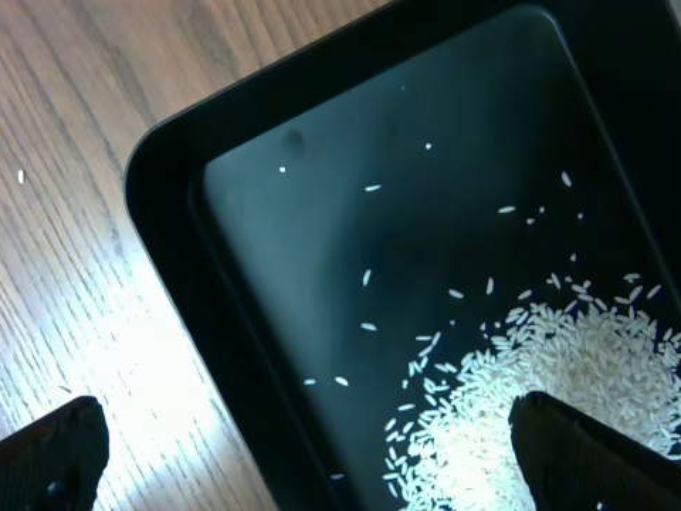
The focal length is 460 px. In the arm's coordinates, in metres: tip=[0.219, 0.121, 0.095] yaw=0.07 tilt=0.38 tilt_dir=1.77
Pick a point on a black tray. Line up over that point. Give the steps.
Black tray: at (546, 87)
Spot straight below the gripper: (315, 317)
Error right in the image ~ 0.091 m
Error up in the image ~ 0.095 m
Image right, in the arm's axes = (cos(yaw), sin(yaw)) = (cos(0.07), sin(0.07)) = (0.998, 0.070)
Image up, in the arm's axes = (-sin(yaw), cos(yaw)) = (-0.070, 0.998)
Move = error right * image right + error up * image up = 0.091 * (0.998, 0.070) + 0.095 * (-0.070, 0.998) = (0.084, 0.101) m
Target = tip + move = (0.219, 0.121) + (0.084, 0.101) = (0.303, 0.222) m
Length of the move = sqrt(0.084**2 + 0.101**2) = 0.131 m
Lined up before moving (within 0.02 m)? 0.131 >= 0.02, so no
